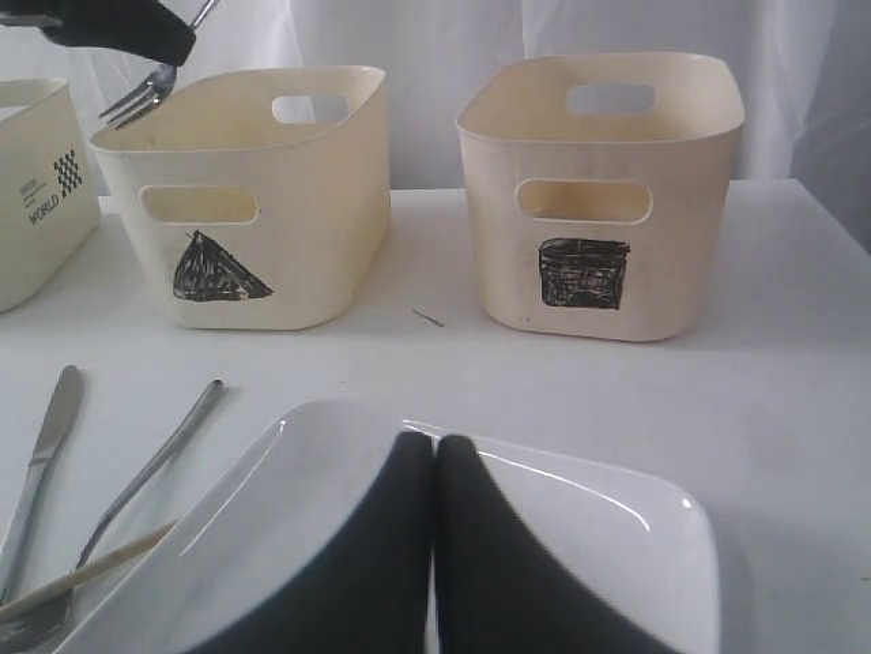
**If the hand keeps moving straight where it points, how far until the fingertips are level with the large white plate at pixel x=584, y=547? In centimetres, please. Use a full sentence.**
Only counting the approach direction, the large white plate at pixel x=584, y=547 is forward of the fingertip plane by 14.2 cm.

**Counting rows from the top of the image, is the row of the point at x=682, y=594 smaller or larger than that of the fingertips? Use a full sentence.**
The row number is larger for the point at x=682, y=594.

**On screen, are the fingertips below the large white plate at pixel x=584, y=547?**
No.

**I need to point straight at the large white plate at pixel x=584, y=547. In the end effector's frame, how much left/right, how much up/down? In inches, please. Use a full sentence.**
To line the gripper up with the large white plate at pixel x=584, y=547 in its own frame, it should move 2.7 in to the right and 5.3 in down.

